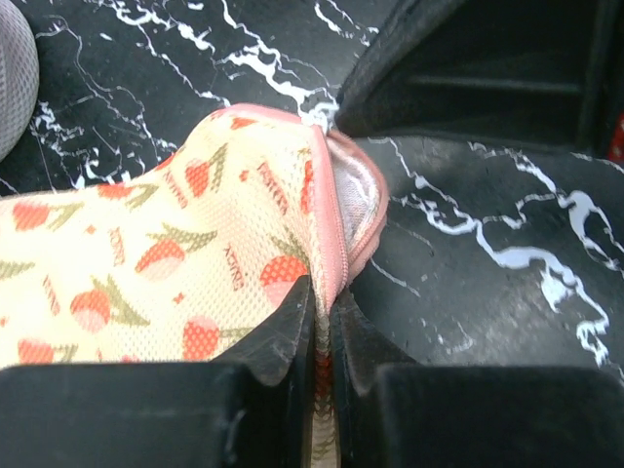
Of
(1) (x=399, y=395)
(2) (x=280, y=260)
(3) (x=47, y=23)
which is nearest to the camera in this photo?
(1) (x=399, y=395)

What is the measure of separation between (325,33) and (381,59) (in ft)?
0.56

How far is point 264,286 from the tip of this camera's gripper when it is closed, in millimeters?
34

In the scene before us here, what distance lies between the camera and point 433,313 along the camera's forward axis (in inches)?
9.43

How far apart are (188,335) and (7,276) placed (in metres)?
0.12

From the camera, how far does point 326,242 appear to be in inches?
5.19

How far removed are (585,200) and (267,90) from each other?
8.07 inches

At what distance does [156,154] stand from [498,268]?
22.8 centimetres

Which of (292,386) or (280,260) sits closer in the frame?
(292,386)

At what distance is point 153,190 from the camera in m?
0.22

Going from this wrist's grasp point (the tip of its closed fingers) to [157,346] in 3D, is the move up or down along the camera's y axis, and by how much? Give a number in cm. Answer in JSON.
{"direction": "down", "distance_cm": 3.1}

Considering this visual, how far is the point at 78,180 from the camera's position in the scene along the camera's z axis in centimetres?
29.2

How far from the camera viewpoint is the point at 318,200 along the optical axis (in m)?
0.14

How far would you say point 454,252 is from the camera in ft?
0.80

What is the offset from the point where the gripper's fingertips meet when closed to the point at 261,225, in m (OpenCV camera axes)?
(-0.024, -0.023, 0.024)

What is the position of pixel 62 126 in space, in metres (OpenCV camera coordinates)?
(-0.174, -0.075, 0.300)

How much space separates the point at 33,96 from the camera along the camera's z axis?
0.980 ft

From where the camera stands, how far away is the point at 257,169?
17.0 centimetres

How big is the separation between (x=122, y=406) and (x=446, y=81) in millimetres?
119

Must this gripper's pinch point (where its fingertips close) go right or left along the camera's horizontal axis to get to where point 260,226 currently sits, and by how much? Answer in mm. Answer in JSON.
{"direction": "left", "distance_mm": 25}

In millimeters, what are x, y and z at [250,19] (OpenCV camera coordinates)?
(-42, -145, 288)

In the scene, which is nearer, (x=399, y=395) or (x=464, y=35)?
(x=399, y=395)

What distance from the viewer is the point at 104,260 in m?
0.22

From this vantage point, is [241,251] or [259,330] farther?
[241,251]

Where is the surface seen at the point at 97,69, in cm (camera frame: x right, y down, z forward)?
(-15.2, -11.6, 30.2)

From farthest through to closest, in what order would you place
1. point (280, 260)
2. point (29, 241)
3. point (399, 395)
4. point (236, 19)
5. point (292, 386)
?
point (236, 19) → point (29, 241) → point (280, 260) → point (292, 386) → point (399, 395)

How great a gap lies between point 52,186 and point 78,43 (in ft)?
0.35
